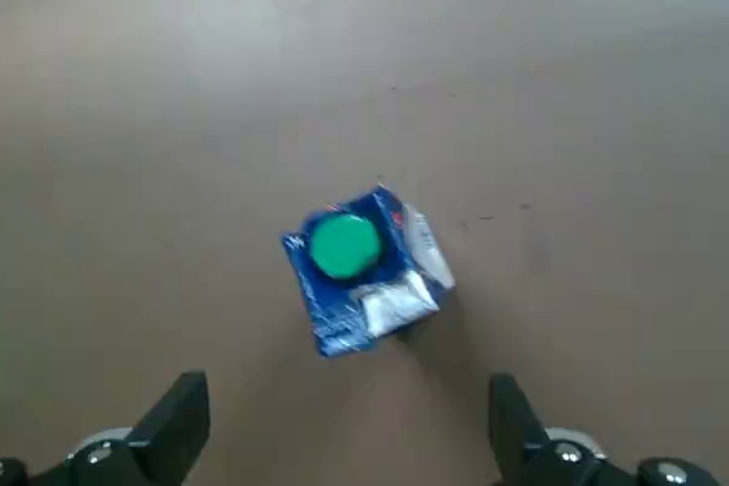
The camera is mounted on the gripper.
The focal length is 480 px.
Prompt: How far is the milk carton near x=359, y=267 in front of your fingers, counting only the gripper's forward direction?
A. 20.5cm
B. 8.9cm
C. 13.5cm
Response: B

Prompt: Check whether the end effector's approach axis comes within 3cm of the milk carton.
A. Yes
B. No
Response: A

